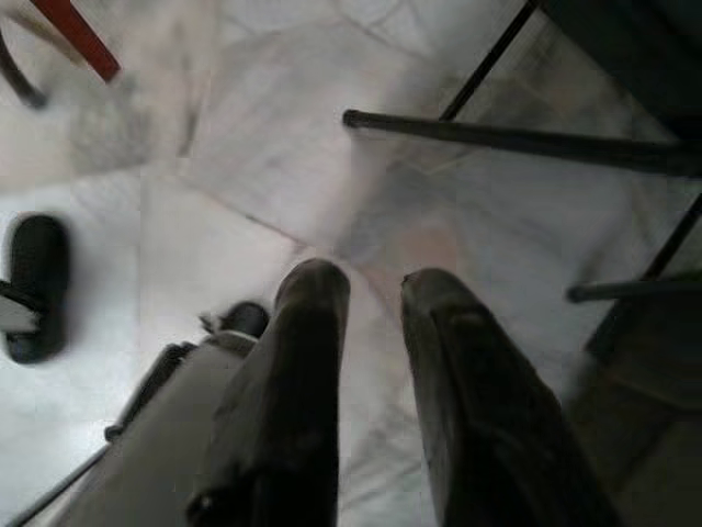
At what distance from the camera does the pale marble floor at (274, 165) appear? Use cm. 62.8 cm
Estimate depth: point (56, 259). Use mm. 578 mm
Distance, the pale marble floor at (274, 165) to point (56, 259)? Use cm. 31.3 cm
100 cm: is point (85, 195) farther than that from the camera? no
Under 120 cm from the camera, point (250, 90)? yes
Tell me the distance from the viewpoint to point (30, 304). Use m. 0.542 m
